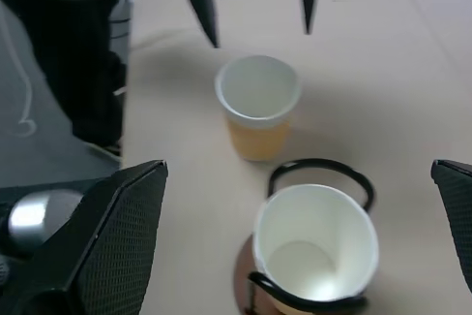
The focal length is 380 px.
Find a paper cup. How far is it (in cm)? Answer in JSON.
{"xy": [258, 86], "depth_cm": 36.0}
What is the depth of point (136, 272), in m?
0.078
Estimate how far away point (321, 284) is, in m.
0.306
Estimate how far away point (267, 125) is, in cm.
32.7
